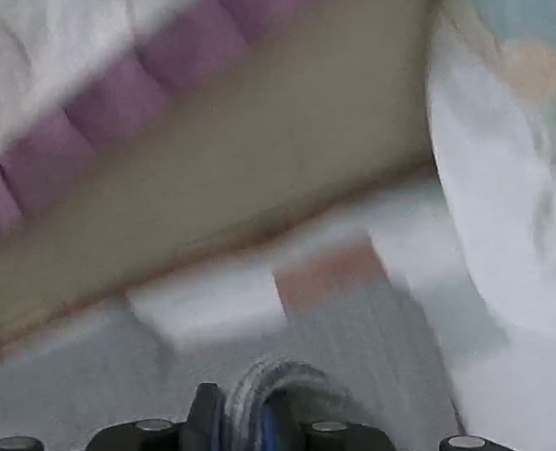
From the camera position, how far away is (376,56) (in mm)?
408

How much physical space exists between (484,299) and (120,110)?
244mm

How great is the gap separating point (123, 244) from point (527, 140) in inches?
11.62

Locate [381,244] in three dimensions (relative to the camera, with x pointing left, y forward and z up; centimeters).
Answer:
(-6.8, 40.9, -1.2)

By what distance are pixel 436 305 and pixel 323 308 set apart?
0.07 metres

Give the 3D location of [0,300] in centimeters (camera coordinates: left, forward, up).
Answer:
(22.0, 45.8, -5.9)

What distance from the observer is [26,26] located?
1.134 ft

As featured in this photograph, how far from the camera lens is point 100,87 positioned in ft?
1.19

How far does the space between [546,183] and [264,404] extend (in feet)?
1.03

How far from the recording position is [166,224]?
0.45 m

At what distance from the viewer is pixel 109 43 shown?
0.35m

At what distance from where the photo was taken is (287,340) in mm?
335

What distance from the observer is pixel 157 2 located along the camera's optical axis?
341 millimetres

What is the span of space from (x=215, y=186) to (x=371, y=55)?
0.14 metres

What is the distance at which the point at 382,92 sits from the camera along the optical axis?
42.3 centimetres

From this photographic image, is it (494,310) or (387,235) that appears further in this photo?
(387,235)

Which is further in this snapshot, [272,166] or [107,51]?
[272,166]

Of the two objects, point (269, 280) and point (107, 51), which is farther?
point (269, 280)

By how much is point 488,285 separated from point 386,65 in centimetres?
16.6

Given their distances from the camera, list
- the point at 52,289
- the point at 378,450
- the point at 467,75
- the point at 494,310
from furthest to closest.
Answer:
the point at 52,289, the point at 467,75, the point at 494,310, the point at 378,450

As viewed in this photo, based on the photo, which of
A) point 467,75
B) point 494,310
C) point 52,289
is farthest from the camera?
point 52,289

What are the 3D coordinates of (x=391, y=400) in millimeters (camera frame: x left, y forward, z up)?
(-54, 280, -82)

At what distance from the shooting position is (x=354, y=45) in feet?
1.31
